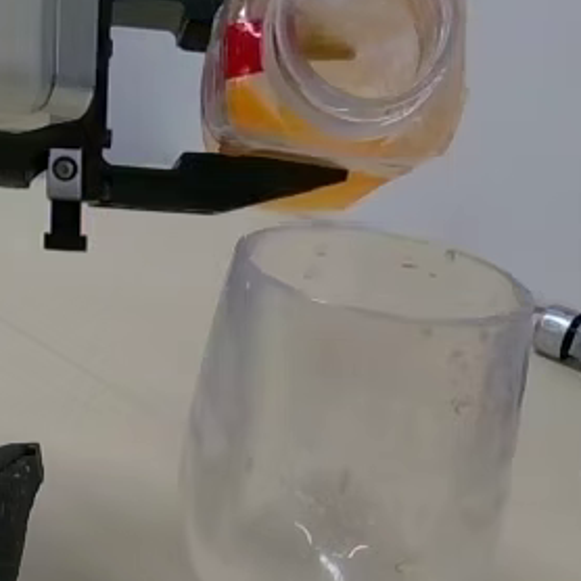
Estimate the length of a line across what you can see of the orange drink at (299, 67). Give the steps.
True size ≈ 5.8 cm
Endpoints: (203, 67), (465, 67)
Apparent size = 465 − 203 = 262 px
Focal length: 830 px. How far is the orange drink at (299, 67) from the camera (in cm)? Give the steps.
Distance from the camera = focal length × true size ÷ apparent size = 830 × 5.8 ÷ 262 = 18.4 cm
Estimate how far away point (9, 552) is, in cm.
9.2
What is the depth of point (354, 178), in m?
0.220
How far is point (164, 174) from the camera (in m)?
0.220
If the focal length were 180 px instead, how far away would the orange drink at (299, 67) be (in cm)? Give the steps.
Distance from the camera = focal length × true size ÷ apparent size = 180 × 5.8 ÷ 262 = 4.0 cm
